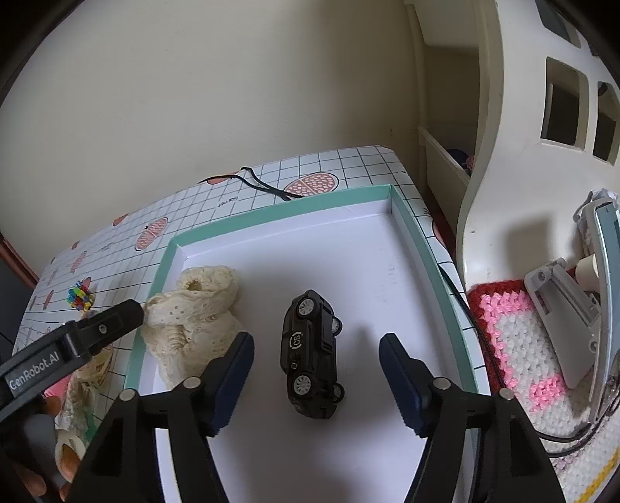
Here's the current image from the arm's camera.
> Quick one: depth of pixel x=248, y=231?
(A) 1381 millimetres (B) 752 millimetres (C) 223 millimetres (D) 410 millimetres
(C) 223 millimetres
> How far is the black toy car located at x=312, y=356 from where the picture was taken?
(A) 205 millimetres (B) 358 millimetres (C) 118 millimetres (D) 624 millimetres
(C) 118 millimetres
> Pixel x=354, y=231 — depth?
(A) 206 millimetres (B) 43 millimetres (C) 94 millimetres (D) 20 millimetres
(A) 206 millimetres
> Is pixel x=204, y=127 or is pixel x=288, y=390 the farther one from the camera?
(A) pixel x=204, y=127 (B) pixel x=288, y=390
(A) pixel x=204, y=127
